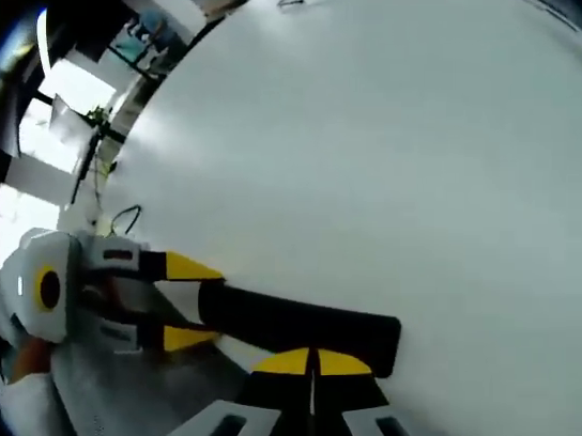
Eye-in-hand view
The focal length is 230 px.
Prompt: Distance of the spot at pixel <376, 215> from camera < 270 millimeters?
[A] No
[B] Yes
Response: [B] Yes

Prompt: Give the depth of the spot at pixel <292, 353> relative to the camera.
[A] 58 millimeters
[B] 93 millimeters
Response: [B] 93 millimeters

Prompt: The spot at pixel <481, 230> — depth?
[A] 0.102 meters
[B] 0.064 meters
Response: [A] 0.102 meters

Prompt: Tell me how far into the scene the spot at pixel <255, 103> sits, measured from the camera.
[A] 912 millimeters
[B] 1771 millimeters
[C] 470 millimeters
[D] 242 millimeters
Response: [D] 242 millimeters

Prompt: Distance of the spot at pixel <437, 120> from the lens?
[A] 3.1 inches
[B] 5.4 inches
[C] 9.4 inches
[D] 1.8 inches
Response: [B] 5.4 inches

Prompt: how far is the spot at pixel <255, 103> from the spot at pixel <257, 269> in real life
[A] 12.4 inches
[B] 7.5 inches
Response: [B] 7.5 inches

